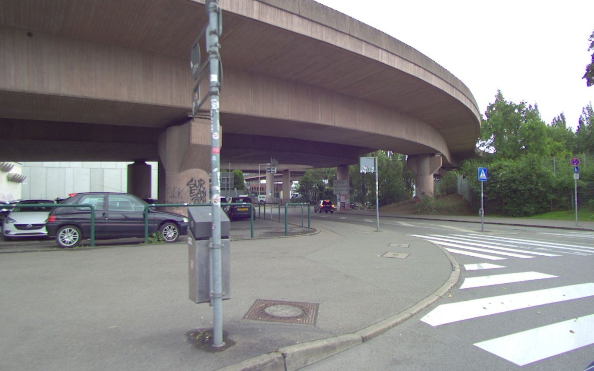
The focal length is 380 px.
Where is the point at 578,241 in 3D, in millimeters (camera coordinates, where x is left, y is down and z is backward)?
(-9354, 1794, -12919)

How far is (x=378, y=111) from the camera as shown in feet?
84.9

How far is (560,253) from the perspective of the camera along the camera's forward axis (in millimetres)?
9812

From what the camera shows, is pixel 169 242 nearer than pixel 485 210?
Yes

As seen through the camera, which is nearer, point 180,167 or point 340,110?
point 180,167

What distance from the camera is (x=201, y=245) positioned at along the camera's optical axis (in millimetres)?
9056

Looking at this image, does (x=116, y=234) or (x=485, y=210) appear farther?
(x=485, y=210)

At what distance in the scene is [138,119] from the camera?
55.7 feet

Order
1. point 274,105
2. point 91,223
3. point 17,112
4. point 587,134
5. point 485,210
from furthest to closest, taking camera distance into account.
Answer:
point 587,134 > point 485,210 > point 274,105 > point 17,112 > point 91,223

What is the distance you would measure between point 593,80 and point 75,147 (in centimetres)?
3047

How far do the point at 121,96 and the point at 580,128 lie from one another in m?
94.3

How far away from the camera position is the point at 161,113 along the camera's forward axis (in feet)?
53.4

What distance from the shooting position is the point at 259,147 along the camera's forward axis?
32590 mm

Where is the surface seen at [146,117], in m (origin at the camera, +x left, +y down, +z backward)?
(6.70, -2.91, -16.76)

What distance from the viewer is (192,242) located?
9854 mm

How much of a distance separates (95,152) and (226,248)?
2304cm

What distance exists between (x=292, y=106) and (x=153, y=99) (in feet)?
23.7

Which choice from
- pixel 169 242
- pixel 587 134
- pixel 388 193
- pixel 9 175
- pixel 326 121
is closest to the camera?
pixel 169 242

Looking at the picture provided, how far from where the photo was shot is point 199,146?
52.7 feet

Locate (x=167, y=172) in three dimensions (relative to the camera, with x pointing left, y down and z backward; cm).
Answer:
(580, -54, -1688)

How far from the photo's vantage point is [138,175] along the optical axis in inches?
1259

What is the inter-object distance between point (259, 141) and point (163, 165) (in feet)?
50.3

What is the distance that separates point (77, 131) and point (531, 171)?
3243 centimetres
